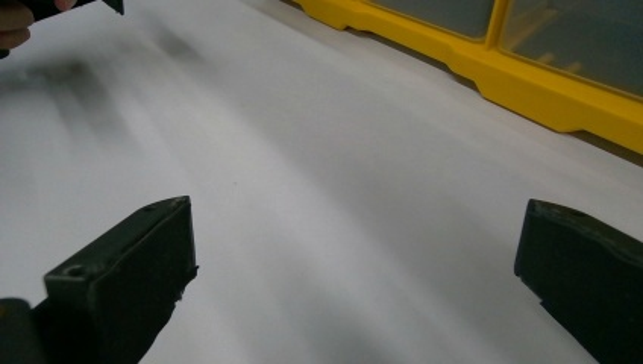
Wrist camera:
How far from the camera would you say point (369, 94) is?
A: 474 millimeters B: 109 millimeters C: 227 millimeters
C: 227 millimeters
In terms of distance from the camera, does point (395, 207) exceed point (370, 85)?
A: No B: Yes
A: No
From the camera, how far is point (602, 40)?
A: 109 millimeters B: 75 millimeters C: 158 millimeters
C: 158 millimeters
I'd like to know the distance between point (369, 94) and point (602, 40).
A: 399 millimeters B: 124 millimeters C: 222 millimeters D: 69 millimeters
B: 124 millimeters
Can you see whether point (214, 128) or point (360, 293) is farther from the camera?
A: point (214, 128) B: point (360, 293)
A: point (214, 128)
